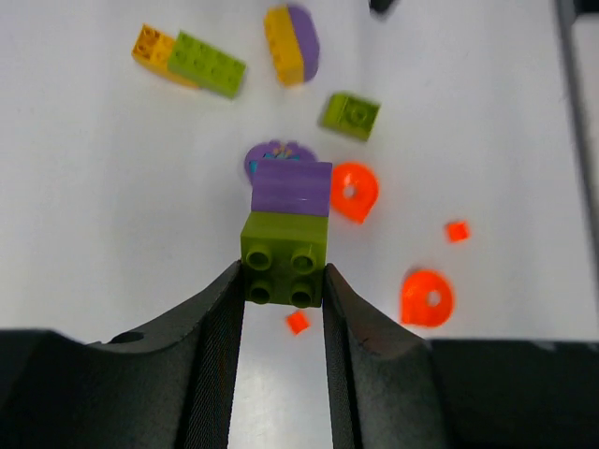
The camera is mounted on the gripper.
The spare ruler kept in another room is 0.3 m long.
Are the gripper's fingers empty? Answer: No, they aren't.
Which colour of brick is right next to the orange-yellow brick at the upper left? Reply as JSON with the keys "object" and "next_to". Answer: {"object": "green brick", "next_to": "orange-yellow brick"}
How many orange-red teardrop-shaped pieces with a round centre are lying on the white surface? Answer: There are two of them.
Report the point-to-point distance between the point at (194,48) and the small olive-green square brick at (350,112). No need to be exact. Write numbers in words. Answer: Six inches
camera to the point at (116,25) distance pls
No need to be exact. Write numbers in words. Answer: Fourteen inches
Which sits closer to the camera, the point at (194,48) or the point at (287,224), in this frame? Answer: The point at (287,224)
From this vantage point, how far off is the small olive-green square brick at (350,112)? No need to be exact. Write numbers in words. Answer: Thirteen inches
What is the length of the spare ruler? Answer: The spare ruler is 0.3 m long.
